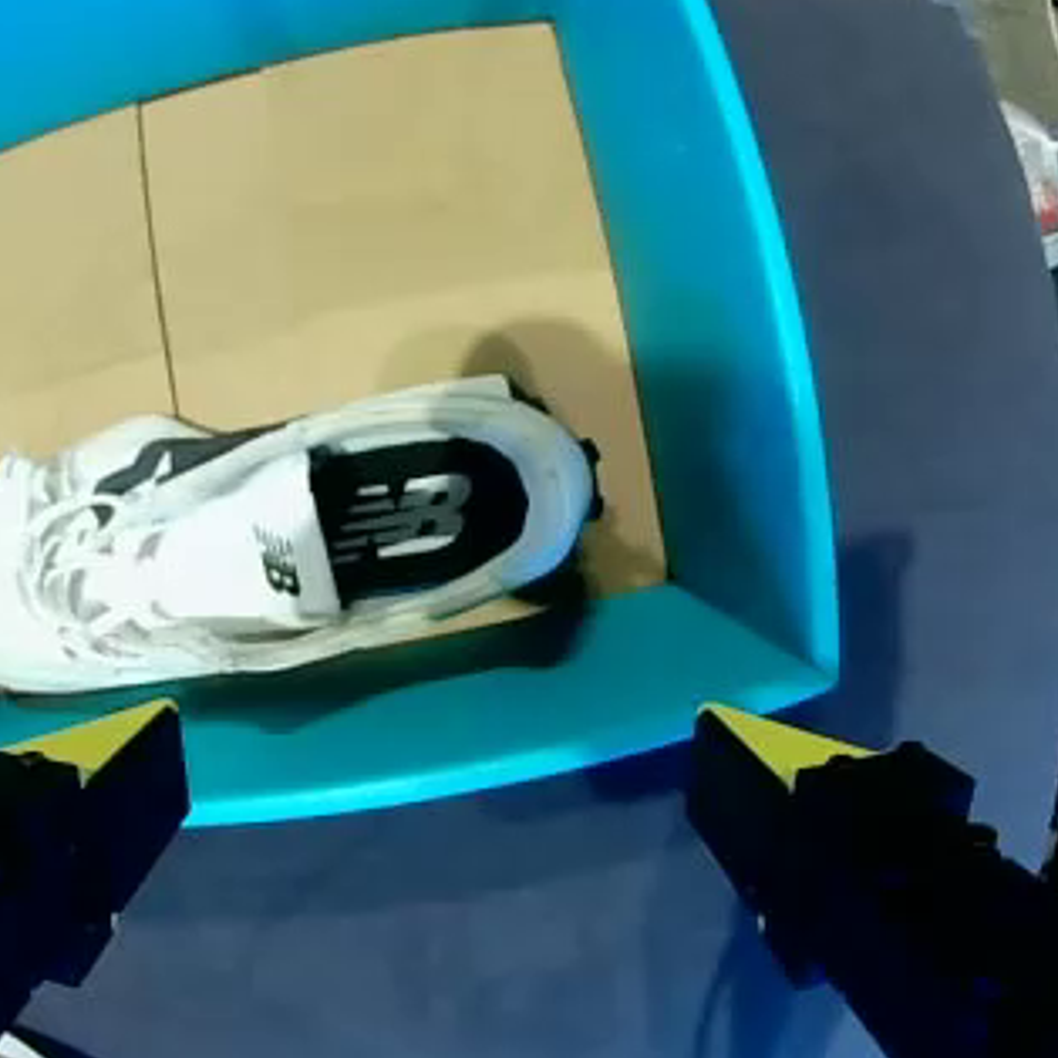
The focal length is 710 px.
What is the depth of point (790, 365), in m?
0.184
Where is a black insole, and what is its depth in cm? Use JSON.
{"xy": [412, 513], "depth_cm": 27.2}
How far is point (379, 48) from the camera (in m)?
0.308
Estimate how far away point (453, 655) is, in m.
0.285
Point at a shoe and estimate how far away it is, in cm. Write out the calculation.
Location: (160, 554)
Edge pixels: (246, 433), (274, 667)
Span in the image = sqrt((274 - 246)^2 + (667 - 433)^2) = 236 px
Actual span ≈ 8.0 cm
Distance from the camera = focal length * actual span / span in the image = 710 * 8.0 / 236 = 24.1 cm
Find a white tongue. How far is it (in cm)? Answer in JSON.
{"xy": [240, 557], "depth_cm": 22.2}
